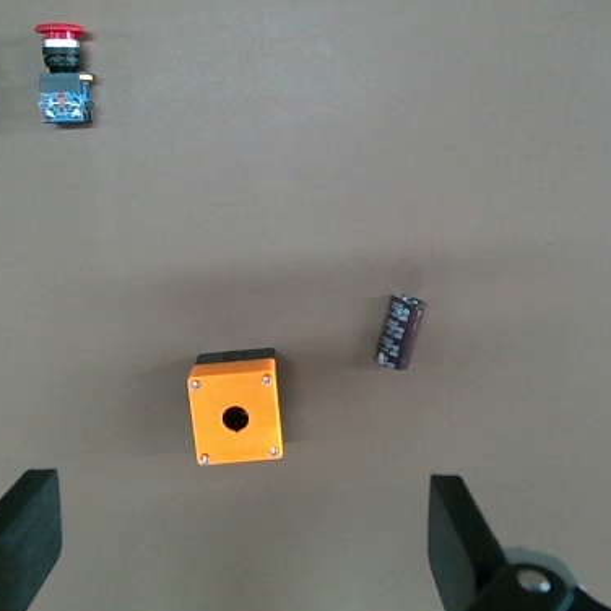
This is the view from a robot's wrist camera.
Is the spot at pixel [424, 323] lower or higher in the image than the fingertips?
higher

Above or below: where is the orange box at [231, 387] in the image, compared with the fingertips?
above

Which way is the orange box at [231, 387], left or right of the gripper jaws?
left

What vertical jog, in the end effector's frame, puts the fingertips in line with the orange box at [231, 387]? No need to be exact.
down by 8 centimeters

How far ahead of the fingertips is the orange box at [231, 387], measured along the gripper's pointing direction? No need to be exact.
~34 centimeters

